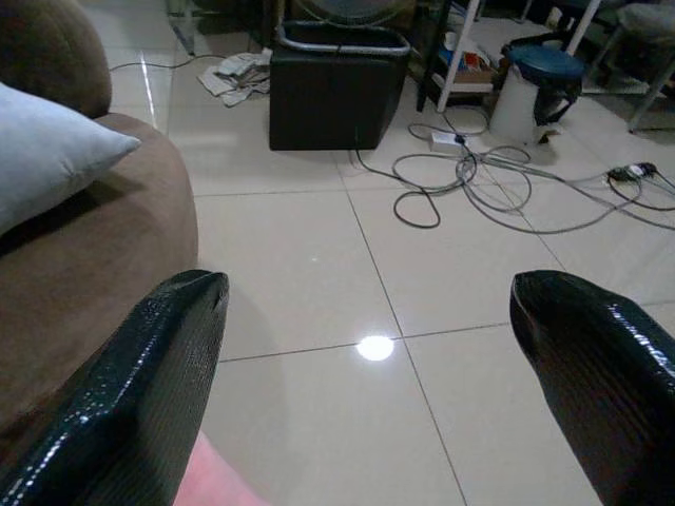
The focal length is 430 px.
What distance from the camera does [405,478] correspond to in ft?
2.56

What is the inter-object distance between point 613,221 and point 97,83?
4.712 feet

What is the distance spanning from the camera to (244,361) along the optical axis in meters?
0.90

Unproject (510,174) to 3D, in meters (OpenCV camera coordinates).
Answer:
(0.602, -0.256, 1.469)

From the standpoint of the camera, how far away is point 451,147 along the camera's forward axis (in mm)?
1520

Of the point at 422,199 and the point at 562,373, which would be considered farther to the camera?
the point at 422,199

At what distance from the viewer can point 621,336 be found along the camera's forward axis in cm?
6.9

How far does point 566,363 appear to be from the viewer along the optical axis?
0.265ft

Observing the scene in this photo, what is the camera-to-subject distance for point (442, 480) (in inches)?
30.85

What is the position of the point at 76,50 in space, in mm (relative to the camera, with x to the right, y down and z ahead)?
(-455, -353, 766)

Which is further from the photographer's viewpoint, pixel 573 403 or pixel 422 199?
pixel 422 199

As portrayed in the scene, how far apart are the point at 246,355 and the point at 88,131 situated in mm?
535

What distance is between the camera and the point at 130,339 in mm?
66

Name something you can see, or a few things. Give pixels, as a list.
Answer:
- pink pillow (217, 479)

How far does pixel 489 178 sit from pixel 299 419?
1.02m

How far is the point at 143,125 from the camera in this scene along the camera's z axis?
33.28 inches

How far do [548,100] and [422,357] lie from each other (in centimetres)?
105.0

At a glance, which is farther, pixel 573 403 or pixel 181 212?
pixel 181 212
